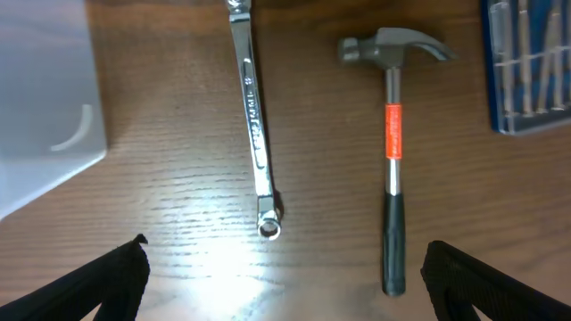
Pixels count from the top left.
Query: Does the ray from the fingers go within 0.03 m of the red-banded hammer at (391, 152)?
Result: no
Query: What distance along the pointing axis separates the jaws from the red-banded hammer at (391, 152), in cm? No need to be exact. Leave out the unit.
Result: 10
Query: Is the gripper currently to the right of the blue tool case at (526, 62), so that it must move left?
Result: no
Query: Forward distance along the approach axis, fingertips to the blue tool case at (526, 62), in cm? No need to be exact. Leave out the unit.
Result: 11
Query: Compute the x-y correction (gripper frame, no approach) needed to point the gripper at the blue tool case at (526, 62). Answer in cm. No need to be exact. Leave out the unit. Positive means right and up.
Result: [15, 5]
